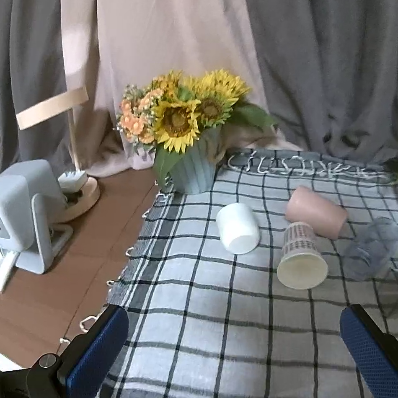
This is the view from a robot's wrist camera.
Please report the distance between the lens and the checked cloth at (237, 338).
Around 31.7 cm

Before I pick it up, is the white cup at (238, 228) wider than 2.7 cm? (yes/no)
Yes

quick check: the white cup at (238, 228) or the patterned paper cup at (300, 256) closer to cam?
The patterned paper cup

